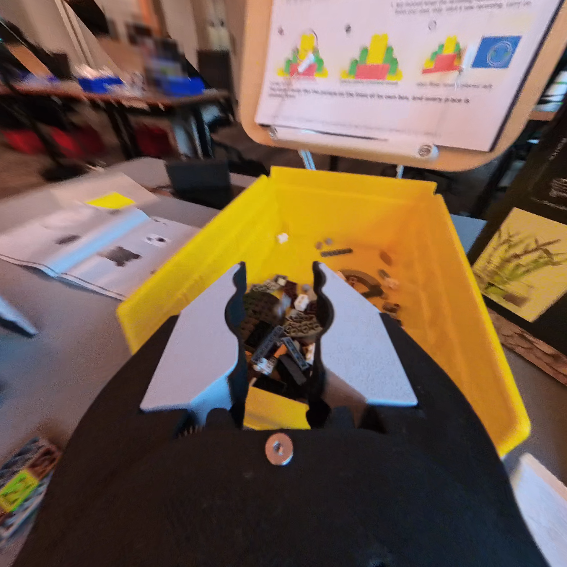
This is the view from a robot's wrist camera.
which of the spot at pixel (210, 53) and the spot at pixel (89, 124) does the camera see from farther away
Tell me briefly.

My answer is the spot at pixel (89, 124).

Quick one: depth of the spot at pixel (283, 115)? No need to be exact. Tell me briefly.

Close to 32cm.

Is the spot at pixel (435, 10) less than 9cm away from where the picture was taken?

No.

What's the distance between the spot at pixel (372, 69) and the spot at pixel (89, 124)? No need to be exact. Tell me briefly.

About 415cm, straight-line.

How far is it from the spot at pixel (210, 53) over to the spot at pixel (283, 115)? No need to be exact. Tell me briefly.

About 317cm, straight-line.

